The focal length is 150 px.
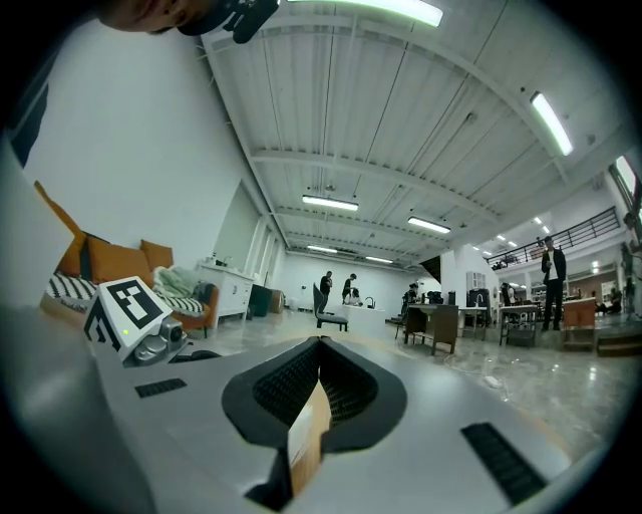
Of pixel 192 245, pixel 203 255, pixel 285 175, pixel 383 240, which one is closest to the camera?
pixel 192 245

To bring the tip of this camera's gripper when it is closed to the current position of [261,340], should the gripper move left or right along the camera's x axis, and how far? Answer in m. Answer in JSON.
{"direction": "left", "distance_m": 0.718}

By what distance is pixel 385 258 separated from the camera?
4765mm

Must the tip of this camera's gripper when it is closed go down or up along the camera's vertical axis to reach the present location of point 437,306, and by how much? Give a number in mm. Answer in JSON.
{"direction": "down", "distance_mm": 596}

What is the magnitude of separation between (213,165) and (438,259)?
263.01 inches

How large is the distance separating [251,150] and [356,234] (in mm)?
3503

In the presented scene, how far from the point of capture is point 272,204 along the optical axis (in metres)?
3.66

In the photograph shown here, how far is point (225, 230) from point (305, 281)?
2.81 metres

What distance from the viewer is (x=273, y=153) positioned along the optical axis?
2.18 metres

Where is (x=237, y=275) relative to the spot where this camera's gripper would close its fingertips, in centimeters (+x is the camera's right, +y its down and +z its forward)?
(-120.7, 14.2, 194.6)

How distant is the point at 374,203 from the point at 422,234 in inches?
81.58

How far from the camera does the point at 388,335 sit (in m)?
3.03

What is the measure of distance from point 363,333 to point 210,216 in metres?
3.32

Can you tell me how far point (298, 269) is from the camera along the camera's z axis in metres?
4.73

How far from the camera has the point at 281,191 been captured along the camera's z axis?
3301mm

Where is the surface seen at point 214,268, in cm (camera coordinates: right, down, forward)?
(-138.4, 8.2, 174.3)

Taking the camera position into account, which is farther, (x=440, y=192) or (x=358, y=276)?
(x=358, y=276)

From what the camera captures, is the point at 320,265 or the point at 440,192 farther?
the point at 320,265

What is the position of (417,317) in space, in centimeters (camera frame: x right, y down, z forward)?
(177.9, 101.4, 240.1)

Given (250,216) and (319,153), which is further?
(250,216)

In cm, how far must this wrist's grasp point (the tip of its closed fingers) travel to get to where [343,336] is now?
73.6

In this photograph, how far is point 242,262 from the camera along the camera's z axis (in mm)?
3293

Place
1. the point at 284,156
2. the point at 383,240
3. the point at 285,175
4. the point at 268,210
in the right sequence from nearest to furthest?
the point at 284,156
the point at 285,175
the point at 268,210
the point at 383,240

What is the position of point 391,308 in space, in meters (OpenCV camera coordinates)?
(2.303, 1.500, 4.518)

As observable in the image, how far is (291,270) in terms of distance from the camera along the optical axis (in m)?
4.72

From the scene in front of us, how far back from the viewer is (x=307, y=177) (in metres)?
2.77

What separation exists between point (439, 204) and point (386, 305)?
3.28 m
